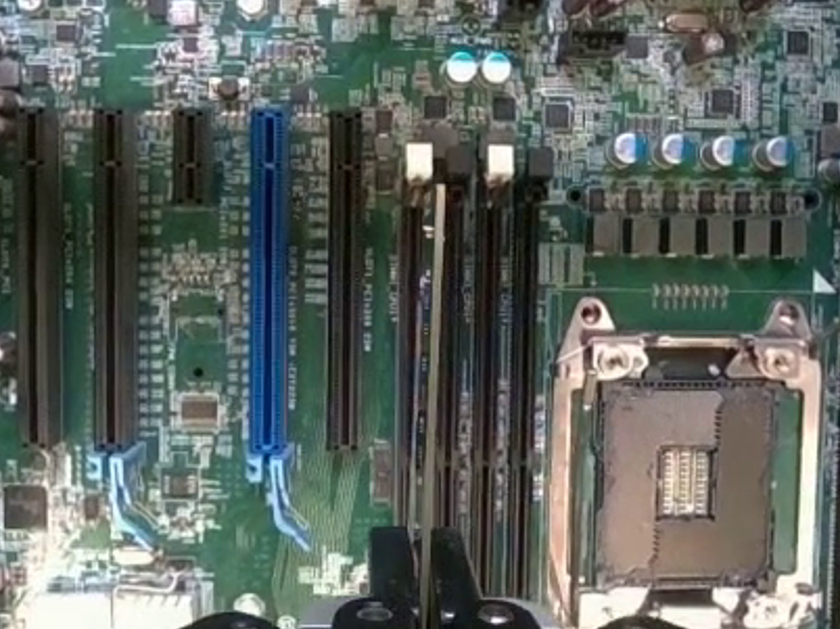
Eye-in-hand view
A gripper closing on the empty processor socket needs an opening of about 49 millimeters.
